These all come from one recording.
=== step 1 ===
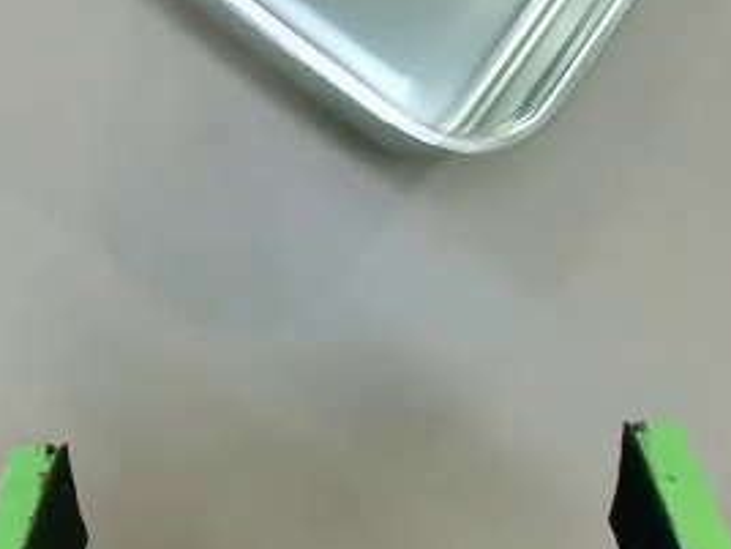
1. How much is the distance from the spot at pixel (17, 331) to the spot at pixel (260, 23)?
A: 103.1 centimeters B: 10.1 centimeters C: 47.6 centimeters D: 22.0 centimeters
B
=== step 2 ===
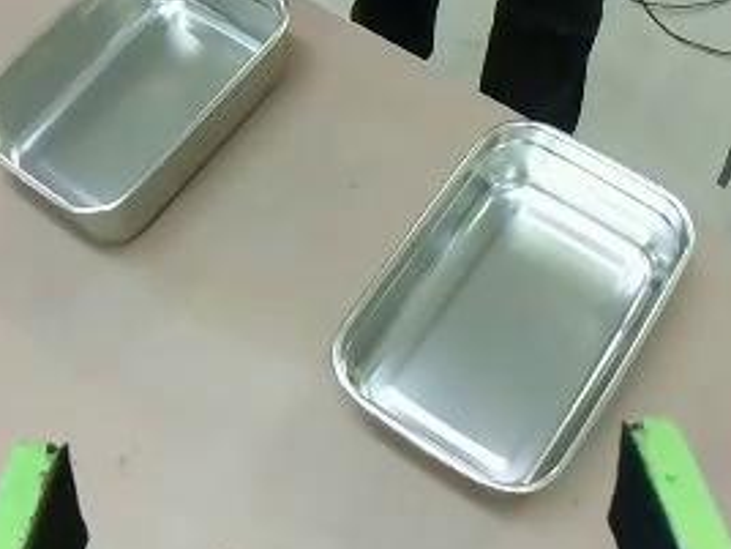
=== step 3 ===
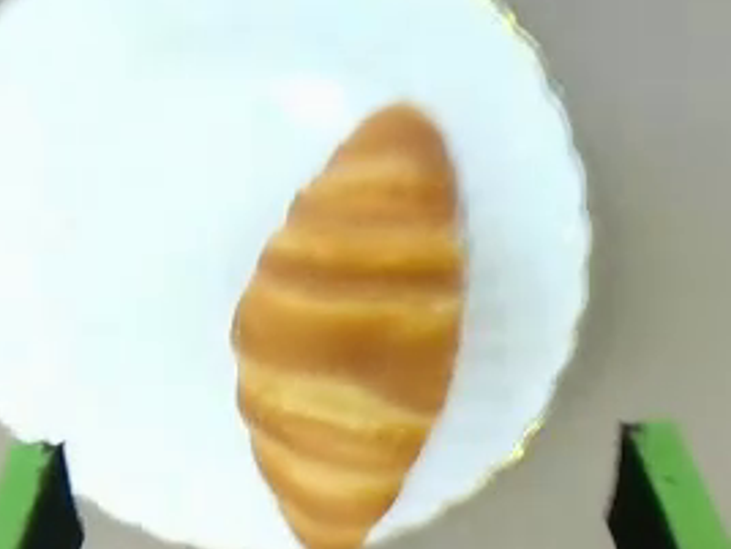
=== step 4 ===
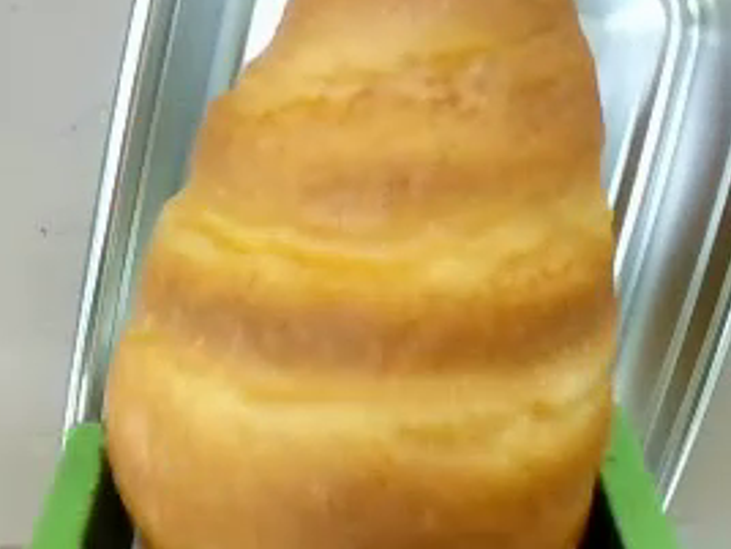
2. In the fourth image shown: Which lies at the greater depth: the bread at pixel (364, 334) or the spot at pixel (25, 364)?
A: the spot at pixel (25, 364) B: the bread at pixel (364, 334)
A
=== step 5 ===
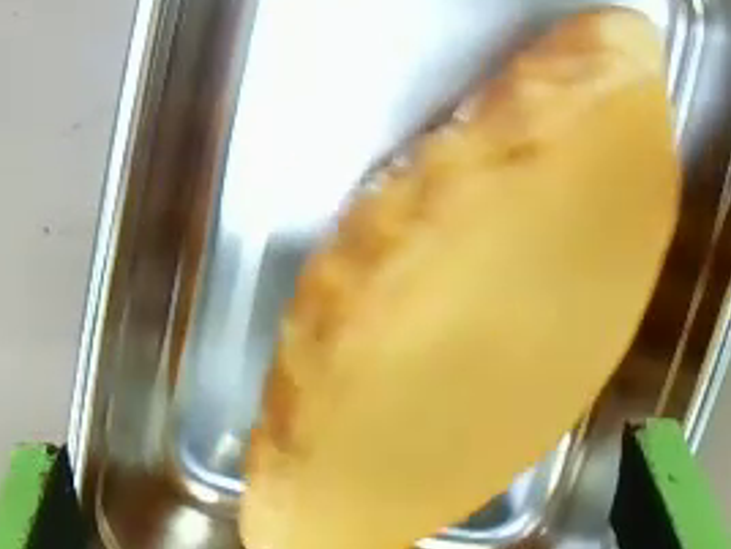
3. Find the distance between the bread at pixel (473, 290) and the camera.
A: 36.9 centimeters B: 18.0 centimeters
B
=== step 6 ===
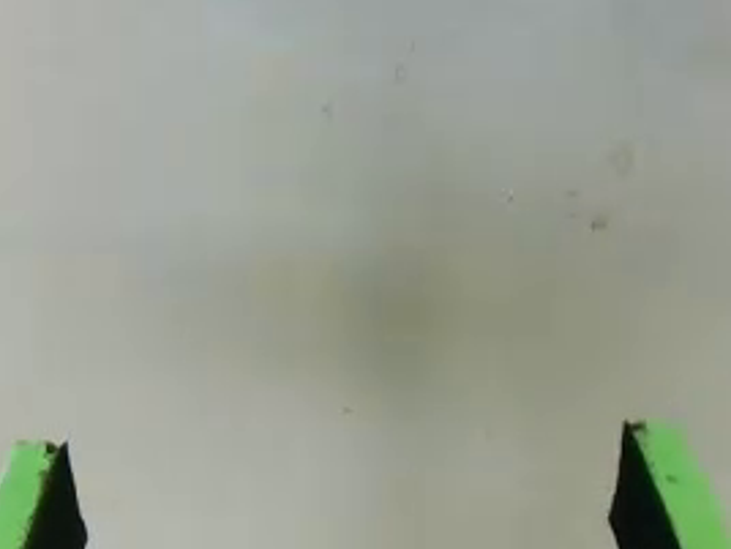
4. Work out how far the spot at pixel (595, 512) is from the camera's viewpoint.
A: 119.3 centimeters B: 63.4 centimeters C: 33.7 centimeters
C
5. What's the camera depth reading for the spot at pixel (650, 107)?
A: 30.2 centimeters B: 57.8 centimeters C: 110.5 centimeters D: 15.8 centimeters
A
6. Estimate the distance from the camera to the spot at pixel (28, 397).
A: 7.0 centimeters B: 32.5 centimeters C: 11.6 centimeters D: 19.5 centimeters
B
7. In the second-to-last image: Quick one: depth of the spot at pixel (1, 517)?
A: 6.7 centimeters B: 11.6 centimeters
B
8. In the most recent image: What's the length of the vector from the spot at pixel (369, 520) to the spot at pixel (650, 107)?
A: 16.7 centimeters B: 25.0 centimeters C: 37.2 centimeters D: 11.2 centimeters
A
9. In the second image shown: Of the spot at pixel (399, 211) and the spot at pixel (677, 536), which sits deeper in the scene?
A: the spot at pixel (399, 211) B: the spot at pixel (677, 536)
A
